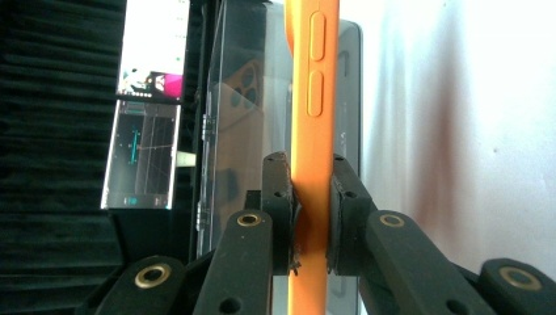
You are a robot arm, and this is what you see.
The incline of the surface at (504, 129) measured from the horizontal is 0°.
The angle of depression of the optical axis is 18°.
